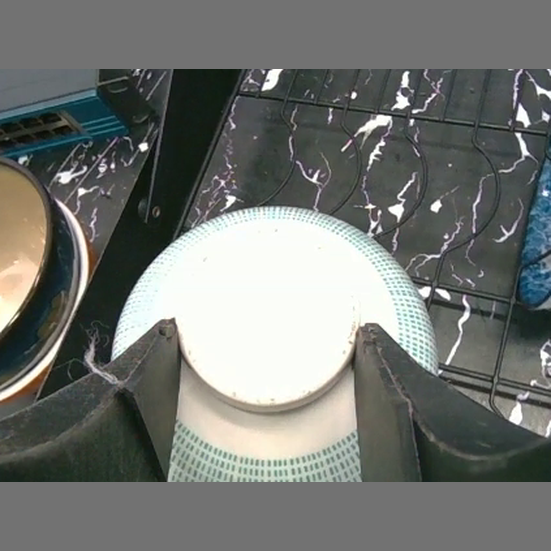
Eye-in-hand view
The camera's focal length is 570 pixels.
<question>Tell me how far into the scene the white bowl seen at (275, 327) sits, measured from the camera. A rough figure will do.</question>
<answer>About 0.14 m.</answer>
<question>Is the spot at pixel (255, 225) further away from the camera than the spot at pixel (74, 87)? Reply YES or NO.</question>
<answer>NO.</answer>
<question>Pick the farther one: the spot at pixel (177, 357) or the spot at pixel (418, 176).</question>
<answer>The spot at pixel (418, 176).</answer>
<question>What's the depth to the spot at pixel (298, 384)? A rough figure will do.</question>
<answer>About 0.14 m.</answer>
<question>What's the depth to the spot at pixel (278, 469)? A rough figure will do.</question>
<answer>About 0.15 m.</answer>
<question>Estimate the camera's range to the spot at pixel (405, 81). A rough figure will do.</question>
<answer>About 0.33 m.</answer>
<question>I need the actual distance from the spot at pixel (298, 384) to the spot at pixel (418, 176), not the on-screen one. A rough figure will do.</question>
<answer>About 0.20 m.</answer>
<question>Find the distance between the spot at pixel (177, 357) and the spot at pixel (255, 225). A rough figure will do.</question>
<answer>About 0.05 m.</answer>
